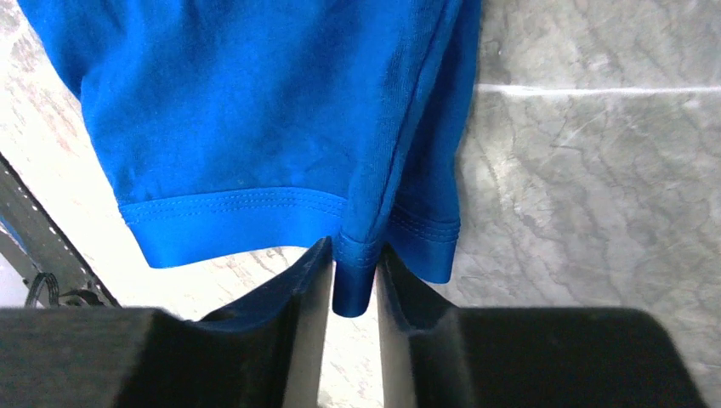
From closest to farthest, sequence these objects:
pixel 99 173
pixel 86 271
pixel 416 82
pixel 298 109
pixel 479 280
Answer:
pixel 416 82, pixel 298 109, pixel 479 280, pixel 99 173, pixel 86 271

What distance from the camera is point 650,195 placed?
113mm

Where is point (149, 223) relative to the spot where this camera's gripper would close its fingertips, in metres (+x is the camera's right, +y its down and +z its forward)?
(-0.088, -0.010, 0.008)

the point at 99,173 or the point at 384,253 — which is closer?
the point at 384,253

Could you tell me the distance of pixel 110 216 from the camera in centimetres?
24.3

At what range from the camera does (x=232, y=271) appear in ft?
0.71

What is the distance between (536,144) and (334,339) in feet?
0.50

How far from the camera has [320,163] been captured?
0.466ft

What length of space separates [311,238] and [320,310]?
0.04m

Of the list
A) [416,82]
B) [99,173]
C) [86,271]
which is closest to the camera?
[416,82]

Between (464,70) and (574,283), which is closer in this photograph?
(464,70)

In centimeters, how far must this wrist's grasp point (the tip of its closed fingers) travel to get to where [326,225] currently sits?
1.5

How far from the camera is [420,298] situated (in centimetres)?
8.6

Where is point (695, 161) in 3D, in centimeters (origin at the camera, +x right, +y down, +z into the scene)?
(9.4, -1.2, 10.5)

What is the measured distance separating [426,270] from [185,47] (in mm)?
121

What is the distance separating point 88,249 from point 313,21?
270mm

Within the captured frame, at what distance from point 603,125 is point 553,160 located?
0.02m

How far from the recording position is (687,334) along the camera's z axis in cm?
12.9

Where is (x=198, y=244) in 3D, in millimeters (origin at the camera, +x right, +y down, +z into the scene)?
(-73, 18, 159)

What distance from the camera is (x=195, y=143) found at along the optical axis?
0.14 meters

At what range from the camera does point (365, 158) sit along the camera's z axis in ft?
0.40

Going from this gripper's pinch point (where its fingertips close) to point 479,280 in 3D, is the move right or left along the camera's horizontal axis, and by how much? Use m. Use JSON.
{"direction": "right", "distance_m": 0.052}

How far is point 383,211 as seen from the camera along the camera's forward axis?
122mm

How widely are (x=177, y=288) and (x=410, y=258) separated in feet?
0.61

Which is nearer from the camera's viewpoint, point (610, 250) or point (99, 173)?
point (610, 250)

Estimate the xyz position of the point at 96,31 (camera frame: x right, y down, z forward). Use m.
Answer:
(-0.102, -0.065, 0.138)

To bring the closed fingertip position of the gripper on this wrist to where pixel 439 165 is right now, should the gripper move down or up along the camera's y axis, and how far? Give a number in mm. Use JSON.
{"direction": "up", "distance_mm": 32}
